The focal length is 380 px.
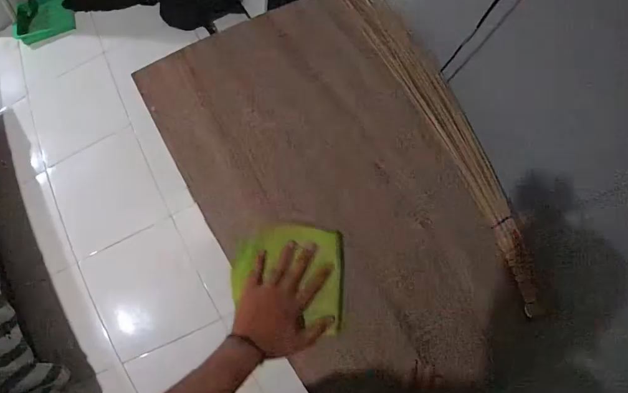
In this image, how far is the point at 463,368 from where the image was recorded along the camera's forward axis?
57.3cm

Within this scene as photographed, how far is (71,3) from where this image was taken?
1.459 metres

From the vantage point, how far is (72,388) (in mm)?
1011

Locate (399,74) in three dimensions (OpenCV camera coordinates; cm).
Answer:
(16.4, -22.5, 67.7)

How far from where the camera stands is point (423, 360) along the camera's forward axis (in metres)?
0.562

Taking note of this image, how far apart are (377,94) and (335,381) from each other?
482 millimetres

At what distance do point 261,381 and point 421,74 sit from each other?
1.086 meters

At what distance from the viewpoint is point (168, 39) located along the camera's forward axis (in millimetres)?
1477

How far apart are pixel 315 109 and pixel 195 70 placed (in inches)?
8.86

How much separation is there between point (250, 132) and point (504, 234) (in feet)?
1.555

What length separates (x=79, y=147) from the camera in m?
1.337

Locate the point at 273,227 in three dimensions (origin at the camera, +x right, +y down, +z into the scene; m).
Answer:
(-0.061, 0.047, 0.572)

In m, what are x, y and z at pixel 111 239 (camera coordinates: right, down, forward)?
(-0.736, 0.165, 1.256)

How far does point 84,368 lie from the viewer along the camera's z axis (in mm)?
1081

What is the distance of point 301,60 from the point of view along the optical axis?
652 mm

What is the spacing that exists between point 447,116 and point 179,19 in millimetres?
1356

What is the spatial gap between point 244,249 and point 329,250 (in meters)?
0.127

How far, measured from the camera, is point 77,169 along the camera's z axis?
1.297 m
